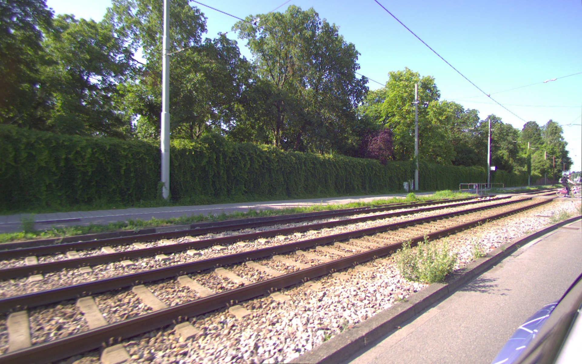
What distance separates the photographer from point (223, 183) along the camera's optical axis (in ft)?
51.0

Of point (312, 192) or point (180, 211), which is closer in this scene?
point (180, 211)

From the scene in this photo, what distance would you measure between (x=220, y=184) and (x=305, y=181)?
6.24 meters

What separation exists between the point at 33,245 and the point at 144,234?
7.40 ft

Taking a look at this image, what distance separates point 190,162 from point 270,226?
6528mm

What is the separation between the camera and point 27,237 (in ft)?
21.8

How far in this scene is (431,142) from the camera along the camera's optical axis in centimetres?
3511

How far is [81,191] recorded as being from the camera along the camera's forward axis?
1143cm

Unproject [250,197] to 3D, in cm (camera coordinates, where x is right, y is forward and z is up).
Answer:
(-197, 1628, -96)

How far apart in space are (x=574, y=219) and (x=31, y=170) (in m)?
19.7

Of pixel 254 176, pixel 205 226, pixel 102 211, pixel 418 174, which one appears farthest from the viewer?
pixel 418 174

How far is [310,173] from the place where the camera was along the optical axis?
19.8 metres

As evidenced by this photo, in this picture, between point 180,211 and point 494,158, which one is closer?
point 180,211

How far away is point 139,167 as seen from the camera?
12.8 metres

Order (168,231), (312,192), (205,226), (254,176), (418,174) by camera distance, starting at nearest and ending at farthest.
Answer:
1. (168,231)
2. (205,226)
3. (254,176)
4. (312,192)
5. (418,174)

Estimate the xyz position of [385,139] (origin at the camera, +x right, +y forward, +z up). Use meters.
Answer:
(8.67, 26.54, 3.32)

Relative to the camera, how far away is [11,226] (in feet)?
25.9

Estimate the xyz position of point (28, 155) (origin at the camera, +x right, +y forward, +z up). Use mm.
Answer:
(-8890, 10366, 769)

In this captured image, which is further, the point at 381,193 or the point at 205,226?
the point at 381,193

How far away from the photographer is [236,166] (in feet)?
52.6

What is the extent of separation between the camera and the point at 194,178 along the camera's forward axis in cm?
1441

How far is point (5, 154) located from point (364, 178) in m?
21.1

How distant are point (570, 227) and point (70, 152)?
1745 centimetres
